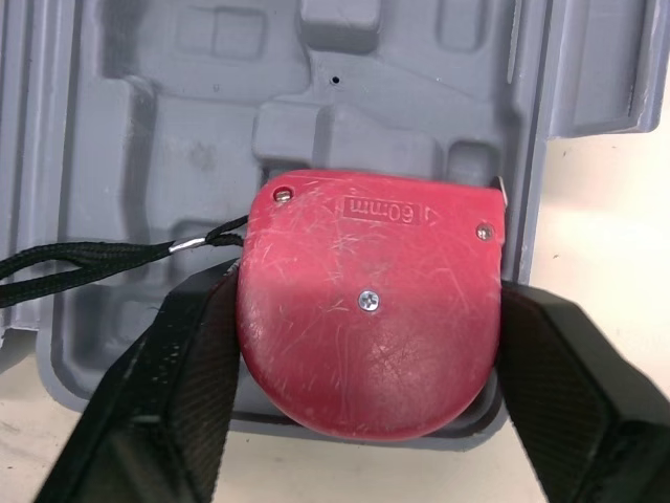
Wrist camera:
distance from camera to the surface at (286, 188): 9.4 cm.
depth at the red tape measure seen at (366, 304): 8.6 cm.
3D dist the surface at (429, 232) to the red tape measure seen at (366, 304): 2.2 cm.
